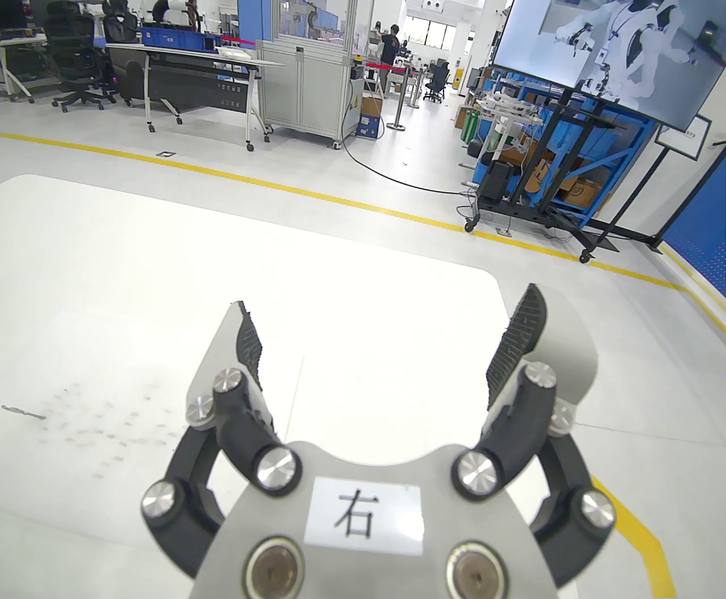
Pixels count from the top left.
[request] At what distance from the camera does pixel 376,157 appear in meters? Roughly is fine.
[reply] 3.1 m
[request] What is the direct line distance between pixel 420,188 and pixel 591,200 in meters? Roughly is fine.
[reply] 1.6 m
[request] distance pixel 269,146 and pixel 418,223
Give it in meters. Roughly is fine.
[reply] 1.8 m
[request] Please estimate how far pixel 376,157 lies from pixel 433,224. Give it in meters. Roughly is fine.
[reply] 1.4 m
